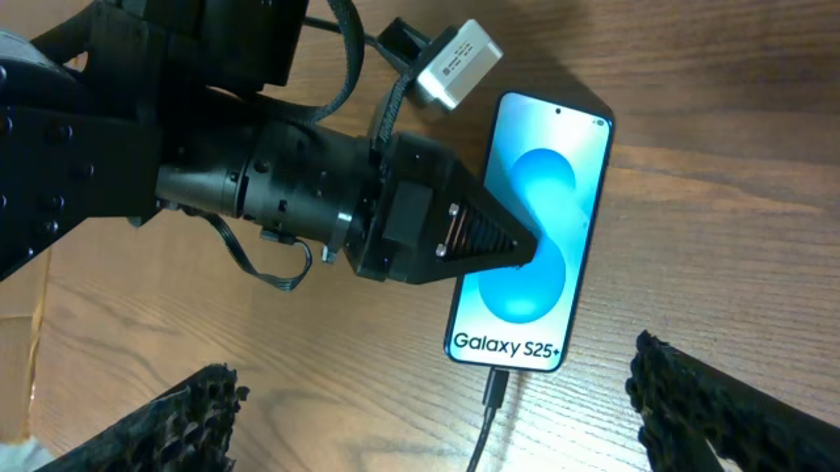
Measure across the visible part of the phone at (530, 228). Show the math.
Real size ≈ 16.1 cm
Edge pixels: (500, 366), (558, 104)
Apparent size = sqrt((558 - 500)^2 + (366 - 104)^2) = 268 px
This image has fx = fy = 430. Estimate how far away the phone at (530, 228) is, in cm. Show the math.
Depth = focal length * real size / apparent size = 430 * 16.1 / 268 = 25.8 cm
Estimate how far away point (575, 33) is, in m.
0.272
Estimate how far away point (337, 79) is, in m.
0.384
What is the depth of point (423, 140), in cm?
18.1
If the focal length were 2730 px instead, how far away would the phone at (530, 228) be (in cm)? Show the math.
Depth = focal length * real size / apparent size = 2730 * 16.1 / 268 = 164.0 cm
